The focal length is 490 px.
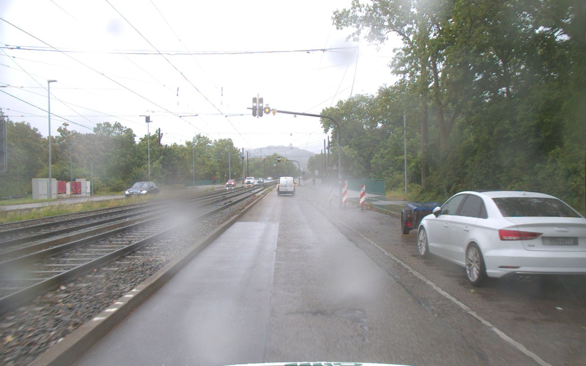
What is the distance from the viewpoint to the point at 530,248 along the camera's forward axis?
6.64 metres

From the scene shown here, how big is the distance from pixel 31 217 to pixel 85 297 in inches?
565

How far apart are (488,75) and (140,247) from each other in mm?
18223

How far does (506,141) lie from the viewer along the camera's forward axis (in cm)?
2020

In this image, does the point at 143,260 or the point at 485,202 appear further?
the point at 143,260

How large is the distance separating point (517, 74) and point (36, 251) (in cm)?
2121

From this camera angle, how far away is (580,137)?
577 inches

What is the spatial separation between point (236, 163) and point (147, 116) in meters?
7.37

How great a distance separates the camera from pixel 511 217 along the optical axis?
22.8ft

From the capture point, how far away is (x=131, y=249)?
1036 centimetres

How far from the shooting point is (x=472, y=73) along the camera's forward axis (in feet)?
70.3

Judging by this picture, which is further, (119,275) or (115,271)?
(115,271)

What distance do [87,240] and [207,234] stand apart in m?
2.93

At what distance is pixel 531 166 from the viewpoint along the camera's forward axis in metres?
18.8

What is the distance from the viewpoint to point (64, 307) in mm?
5844

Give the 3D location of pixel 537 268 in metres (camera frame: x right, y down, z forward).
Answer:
(2.92, 1.03, 5.99)

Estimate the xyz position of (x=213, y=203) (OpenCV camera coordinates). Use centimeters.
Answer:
(-542, 142, 3152)

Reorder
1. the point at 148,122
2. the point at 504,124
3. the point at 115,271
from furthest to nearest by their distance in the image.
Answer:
the point at 148,122 > the point at 504,124 > the point at 115,271

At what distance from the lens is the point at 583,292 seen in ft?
22.2

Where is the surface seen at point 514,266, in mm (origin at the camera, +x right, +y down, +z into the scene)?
(2934, 1117, 6678)

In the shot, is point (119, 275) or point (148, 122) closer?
point (119, 275)

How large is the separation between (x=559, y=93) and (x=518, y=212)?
13871 mm

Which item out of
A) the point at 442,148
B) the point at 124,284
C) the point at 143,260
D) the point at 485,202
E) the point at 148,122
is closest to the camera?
the point at 124,284
